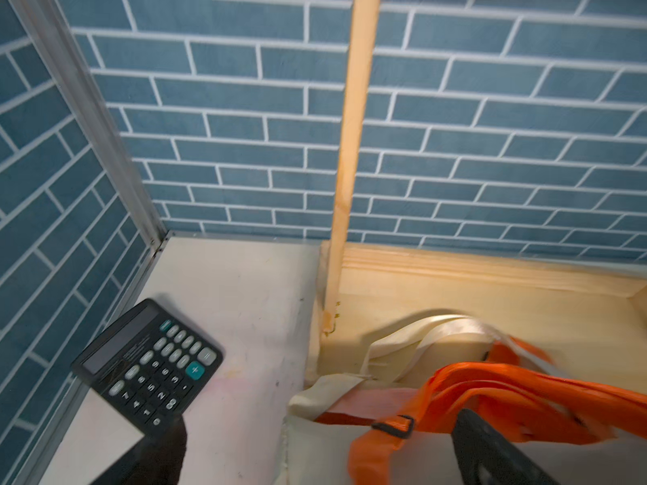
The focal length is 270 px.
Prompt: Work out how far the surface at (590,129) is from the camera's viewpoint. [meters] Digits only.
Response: 0.411

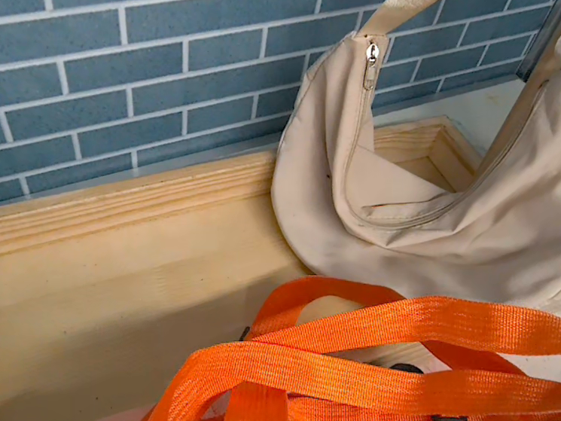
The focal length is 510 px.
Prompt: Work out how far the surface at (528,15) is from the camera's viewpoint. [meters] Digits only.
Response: 0.734

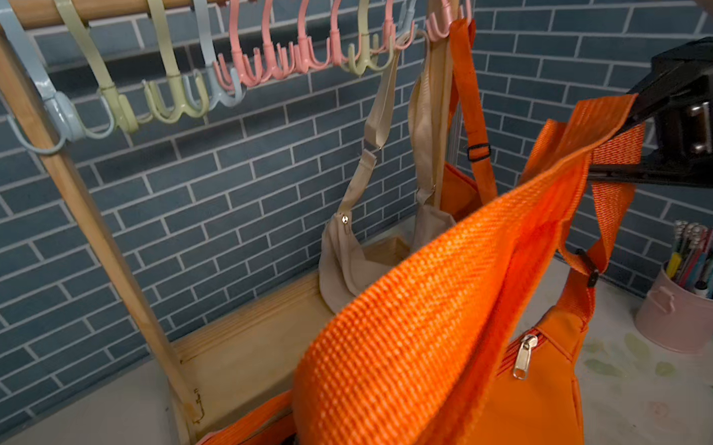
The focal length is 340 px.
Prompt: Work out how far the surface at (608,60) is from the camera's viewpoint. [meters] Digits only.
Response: 0.681

